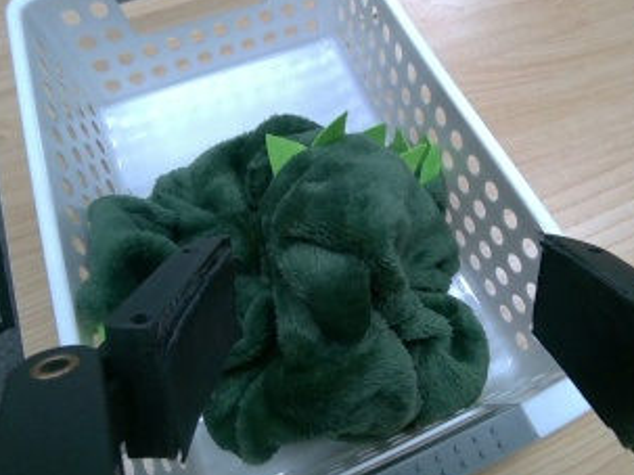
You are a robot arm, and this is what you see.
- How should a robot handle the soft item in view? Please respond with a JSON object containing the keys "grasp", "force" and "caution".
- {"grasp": "Pinch a raised fold of the fabric from above", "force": "gentle to moderate", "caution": "Avoid pulling on the thin spikes or snagging the fabric on the container while lifting"}
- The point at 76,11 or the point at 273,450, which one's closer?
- the point at 273,450
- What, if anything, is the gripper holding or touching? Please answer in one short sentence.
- The gripper is open and does not appear to be holding anything.
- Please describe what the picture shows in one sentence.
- A dark green plush item with bright green spikes lies in a white perforated plastic basket on a light wooden surface, with black gripper parts visible at the edges of the view.
